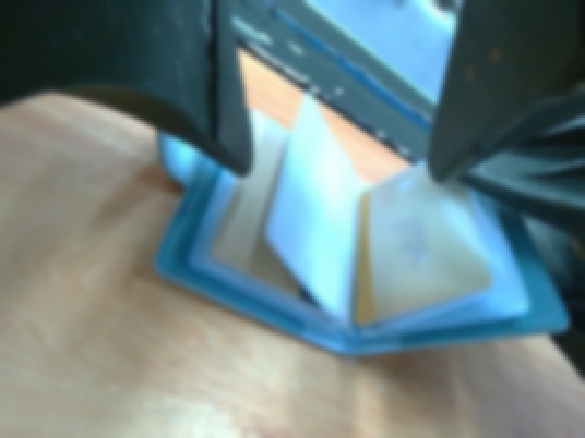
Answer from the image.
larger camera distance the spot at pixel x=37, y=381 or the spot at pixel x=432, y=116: The spot at pixel x=432, y=116
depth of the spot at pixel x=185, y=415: 11.1 centimetres
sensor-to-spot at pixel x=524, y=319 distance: 12.3 centimetres
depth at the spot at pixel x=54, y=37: 4.7 centimetres
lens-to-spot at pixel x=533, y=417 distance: 19.7 centimetres
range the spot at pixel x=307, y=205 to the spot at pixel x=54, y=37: 10.8 centimetres
